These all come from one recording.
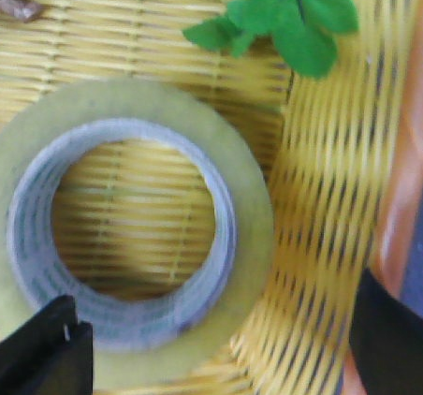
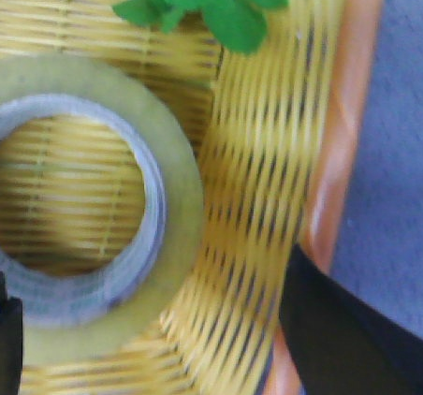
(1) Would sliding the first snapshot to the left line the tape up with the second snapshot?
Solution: yes
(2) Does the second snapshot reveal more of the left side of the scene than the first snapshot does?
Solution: no
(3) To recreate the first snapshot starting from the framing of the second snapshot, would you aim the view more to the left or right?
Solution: left
